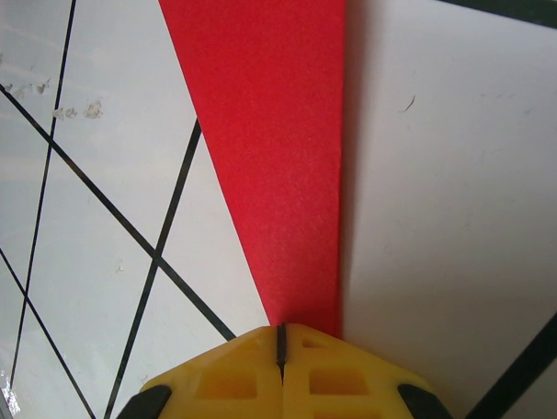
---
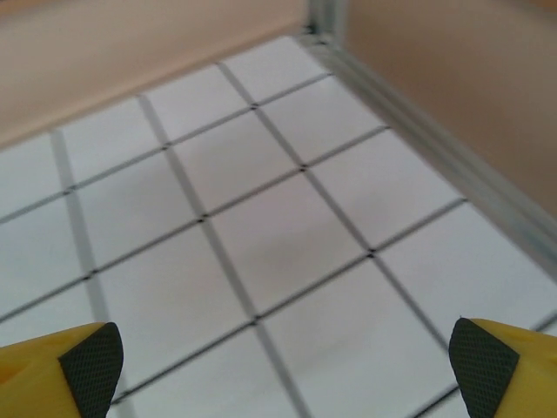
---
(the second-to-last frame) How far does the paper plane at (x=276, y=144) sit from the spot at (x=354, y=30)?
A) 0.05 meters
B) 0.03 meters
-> B
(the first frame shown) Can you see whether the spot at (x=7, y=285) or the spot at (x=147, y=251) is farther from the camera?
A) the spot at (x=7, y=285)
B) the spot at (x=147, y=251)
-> A
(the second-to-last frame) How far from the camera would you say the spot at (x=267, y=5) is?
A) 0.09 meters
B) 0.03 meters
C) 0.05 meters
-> A
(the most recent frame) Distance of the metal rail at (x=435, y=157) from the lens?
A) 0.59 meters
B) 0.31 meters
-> B
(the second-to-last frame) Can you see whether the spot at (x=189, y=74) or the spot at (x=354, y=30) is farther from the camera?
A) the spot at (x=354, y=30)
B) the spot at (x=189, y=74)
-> B
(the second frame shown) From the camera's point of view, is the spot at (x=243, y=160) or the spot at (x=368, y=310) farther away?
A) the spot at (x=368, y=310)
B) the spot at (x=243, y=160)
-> B
